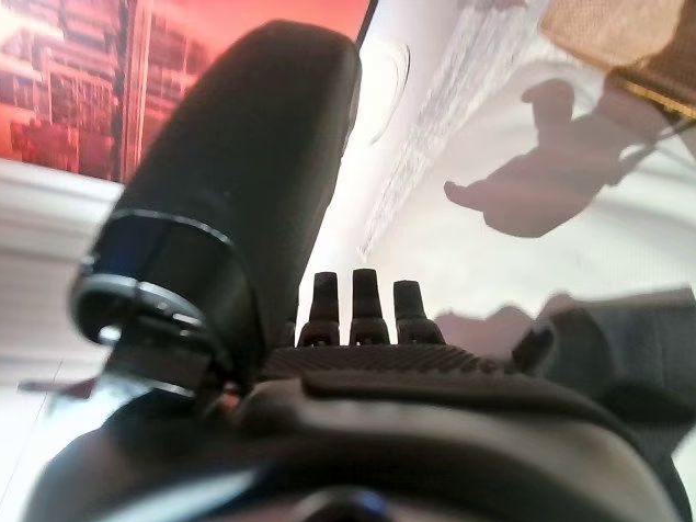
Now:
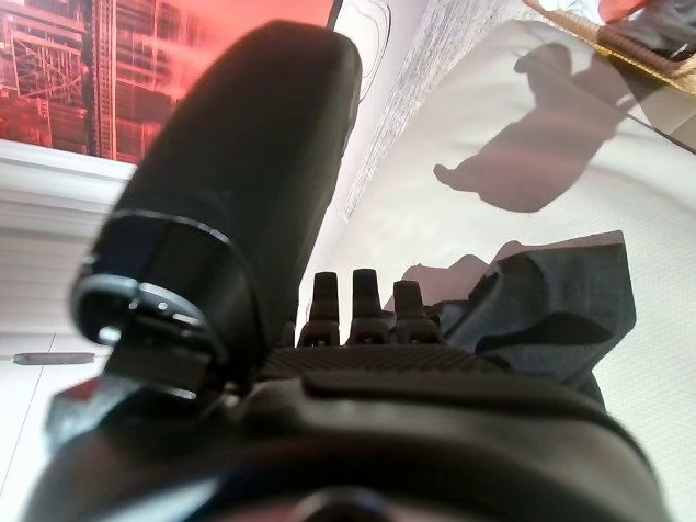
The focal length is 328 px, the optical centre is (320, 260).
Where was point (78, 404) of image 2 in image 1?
on the gripper
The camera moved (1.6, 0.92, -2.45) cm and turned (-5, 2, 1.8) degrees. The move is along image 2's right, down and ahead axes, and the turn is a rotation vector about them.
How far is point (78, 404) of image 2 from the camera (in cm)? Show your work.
Match in image 1: it moves with the camera, so can't triangulate
Depth ≈ 5.5 cm
